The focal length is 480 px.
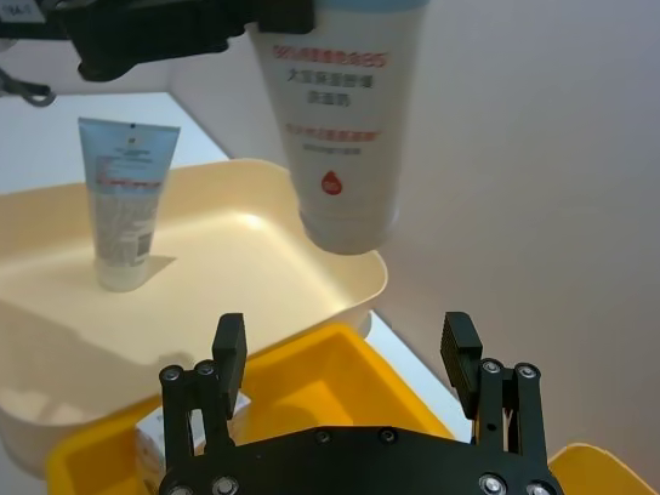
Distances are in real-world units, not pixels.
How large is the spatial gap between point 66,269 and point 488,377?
449mm

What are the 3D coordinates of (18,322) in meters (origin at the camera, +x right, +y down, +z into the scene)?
(-0.276, 0.066, 0.414)

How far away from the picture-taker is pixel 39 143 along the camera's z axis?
62.0 centimetres

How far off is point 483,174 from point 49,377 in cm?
40.2

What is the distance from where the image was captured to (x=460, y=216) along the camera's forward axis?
1.456ft

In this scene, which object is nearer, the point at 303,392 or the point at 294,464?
the point at 294,464

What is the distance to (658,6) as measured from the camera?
0.297 metres

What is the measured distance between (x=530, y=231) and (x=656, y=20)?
0.547 feet

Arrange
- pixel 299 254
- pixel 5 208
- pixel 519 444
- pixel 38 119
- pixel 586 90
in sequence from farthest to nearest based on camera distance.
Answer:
pixel 38 119, pixel 299 254, pixel 5 208, pixel 586 90, pixel 519 444

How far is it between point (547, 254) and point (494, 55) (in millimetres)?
167

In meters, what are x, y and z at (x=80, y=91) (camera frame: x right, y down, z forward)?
(-0.399, -0.249, 0.739)

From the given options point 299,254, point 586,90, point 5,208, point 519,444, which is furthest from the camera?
point 299,254

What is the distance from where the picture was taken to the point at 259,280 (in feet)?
1.759

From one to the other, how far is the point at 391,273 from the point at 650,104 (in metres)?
0.286

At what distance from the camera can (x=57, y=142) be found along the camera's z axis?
627 millimetres

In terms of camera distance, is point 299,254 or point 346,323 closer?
point 346,323

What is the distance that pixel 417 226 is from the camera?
1.593ft

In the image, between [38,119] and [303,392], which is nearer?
[303,392]

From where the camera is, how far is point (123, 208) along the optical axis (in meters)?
0.409

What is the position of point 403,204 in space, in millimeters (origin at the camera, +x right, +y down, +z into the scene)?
(75, -45, 494)

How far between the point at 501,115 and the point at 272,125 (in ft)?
1.068

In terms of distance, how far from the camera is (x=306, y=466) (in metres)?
0.114

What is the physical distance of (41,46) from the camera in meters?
0.668
